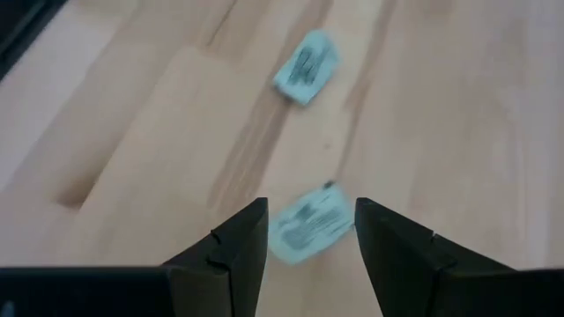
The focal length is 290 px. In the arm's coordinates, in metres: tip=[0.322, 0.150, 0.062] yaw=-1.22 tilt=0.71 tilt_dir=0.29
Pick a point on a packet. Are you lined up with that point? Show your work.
Packet: pixel (307, 226)
Spot straight below the gripper: (295, 228)
Gap right in the picture ≈ 0.007 m
Gap up in the picture ≈ 0.002 m
Picture right, in the arm's axes = (cos(yaw), sin(yaw)) = (cos(-1.22), sin(-1.22)) = (0.344, -0.939)
Picture up, in the arm's axes = (-sin(yaw), cos(yaw)) = (0.939, 0.344)
Move = gap right × picture right + gap up × picture up = 0.007 × (0.344, -0.939) + 0.002 × (0.939, 0.344) = (0.004, -0.006) m
Target = tip + move = (0.322, 0.150) + (0.004, -0.006) = (0.326, 0.144) m
Distance to move = √(0.004² + (-0.006)²) = 0.007 m
Lined up (within 0.02 m)? 0.007 < 0.02, so yes
